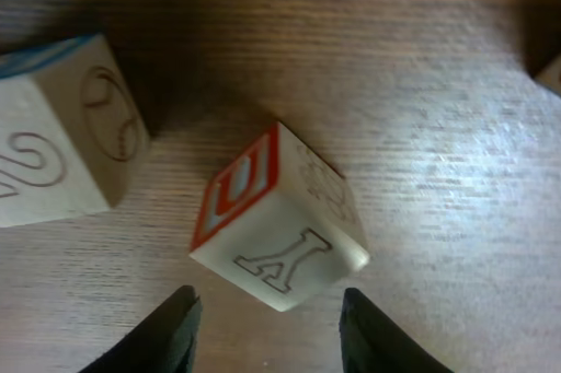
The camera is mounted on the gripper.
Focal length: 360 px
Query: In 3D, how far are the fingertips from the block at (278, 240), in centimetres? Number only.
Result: 2.9
